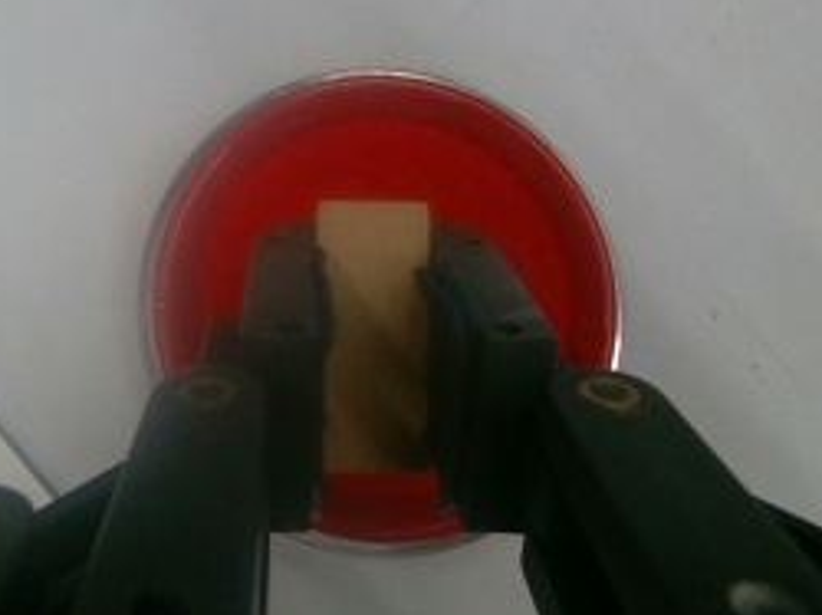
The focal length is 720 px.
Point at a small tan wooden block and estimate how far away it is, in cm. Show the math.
Position in the image: (373, 235)
Edge pixels: (373, 202), (373, 468)
Span in the image = 468 - 202 = 266 px
Physical span ≈ 3.5 cm
Depth = focal length * physical span / span in the image = 720 * 3.5 / 266 = 9.5 cm
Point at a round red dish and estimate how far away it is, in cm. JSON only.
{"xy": [363, 136], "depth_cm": 12.1}
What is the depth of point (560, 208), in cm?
12.0
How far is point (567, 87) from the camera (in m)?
0.14
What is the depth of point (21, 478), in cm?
11.9
